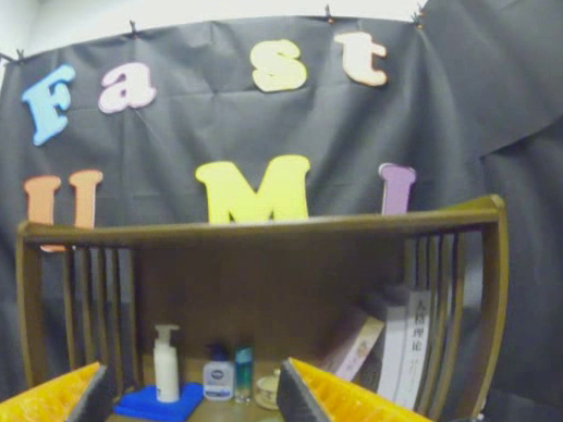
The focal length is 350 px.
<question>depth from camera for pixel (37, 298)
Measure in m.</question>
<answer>0.361m from the camera.</answer>
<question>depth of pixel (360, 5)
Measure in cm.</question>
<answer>About 137.0cm.</answer>
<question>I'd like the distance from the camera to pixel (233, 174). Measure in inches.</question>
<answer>That's 43.0in.</answer>
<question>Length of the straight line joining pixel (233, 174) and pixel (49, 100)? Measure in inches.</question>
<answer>My estimate is 32.8in.</answer>
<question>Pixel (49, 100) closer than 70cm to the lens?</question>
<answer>No</answer>
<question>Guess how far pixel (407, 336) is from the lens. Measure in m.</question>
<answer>Estimated at 0.471m.</answer>
